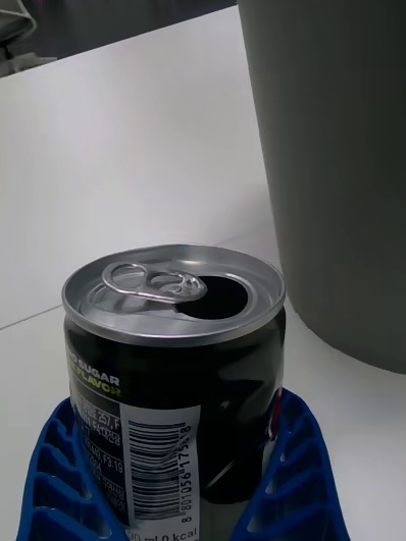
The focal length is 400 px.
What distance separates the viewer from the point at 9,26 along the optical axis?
2.64m

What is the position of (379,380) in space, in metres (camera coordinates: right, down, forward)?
(0.099, 0.062, 0.229)

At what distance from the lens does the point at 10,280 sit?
1.089 feet

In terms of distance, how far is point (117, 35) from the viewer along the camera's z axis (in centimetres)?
316.9

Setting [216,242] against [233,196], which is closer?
[216,242]

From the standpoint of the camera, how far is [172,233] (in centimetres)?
34.2

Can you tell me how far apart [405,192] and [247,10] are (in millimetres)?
84

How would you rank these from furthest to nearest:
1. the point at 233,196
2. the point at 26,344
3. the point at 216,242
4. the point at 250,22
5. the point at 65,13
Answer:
1. the point at 65,13
2. the point at 233,196
3. the point at 216,242
4. the point at 26,344
5. the point at 250,22

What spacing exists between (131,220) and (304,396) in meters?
0.22

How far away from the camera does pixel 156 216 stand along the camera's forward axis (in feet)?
1.19

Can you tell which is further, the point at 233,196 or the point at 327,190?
the point at 233,196

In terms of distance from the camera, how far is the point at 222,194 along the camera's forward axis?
1.214 ft

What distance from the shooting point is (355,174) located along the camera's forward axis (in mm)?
145

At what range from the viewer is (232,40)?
2.149 ft

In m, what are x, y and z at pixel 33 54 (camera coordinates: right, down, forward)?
(-1.326, -1.690, 3.033)

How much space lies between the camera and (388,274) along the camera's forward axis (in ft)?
0.57

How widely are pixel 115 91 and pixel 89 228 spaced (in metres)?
0.32

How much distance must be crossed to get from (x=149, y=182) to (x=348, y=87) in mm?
298

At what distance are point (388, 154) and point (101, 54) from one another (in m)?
0.72

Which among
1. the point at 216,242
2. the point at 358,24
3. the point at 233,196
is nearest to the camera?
the point at 358,24

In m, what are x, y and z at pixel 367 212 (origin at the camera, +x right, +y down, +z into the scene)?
(0.063, -0.022, 0.155)

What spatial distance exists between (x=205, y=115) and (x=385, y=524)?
1.423ft

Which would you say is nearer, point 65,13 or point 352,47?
point 352,47
